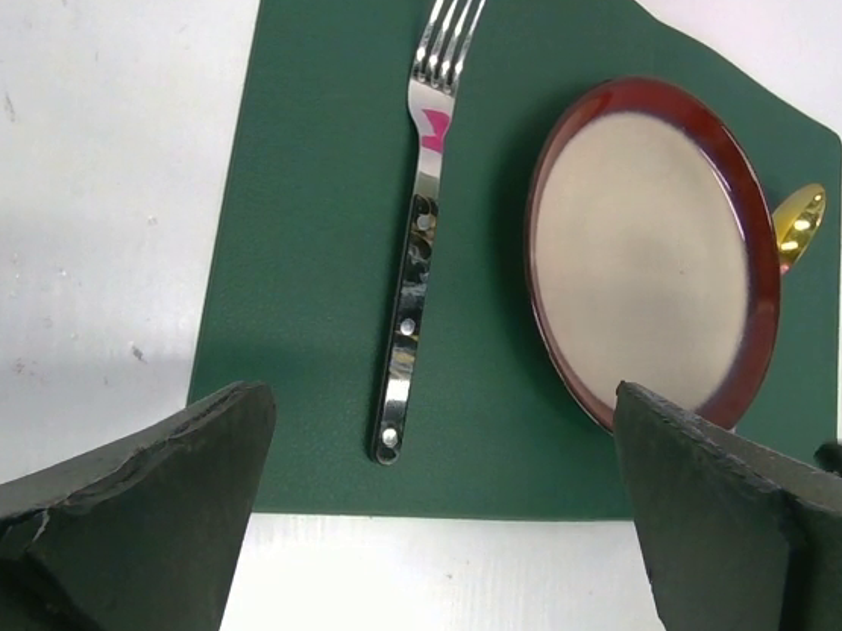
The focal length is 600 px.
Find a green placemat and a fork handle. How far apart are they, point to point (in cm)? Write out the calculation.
Green placemat: at (499, 445), depth ≈ 28.3 cm
Fork handle: at (422, 222), depth ≈ 25.8 cm
Difference across the image ≈ 10.8 cm
Depth difference = 28.3 − 25.8 = 2.5 cm
Distance = √(difference across the image² + depth difference²) = √(10.8² + 2.5²) = 11.1 cm
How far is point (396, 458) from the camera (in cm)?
24.9
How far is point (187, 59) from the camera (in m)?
0.225
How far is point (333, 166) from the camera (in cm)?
25.2
